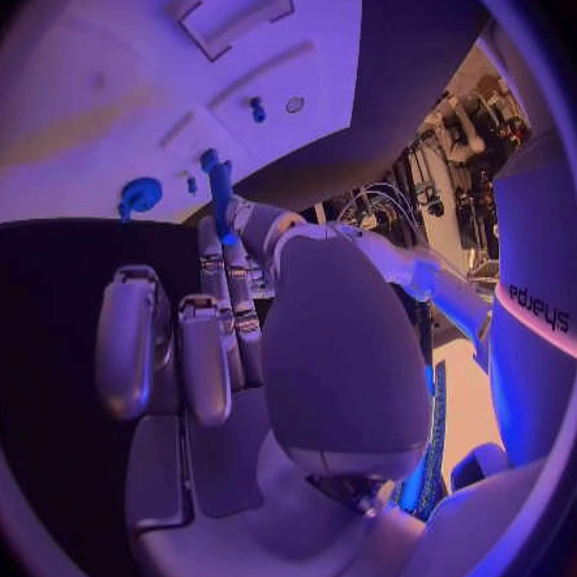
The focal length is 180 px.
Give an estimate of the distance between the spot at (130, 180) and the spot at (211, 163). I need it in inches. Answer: 4.5 inches
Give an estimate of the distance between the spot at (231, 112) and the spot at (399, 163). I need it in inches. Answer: 24.8 inches
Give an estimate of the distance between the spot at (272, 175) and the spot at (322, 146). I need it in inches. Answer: 4.4 inches
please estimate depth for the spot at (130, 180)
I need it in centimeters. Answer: 15.2 centimeters
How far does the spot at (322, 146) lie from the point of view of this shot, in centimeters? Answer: 28.7 centimeters
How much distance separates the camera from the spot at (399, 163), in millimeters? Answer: 509 millimeters
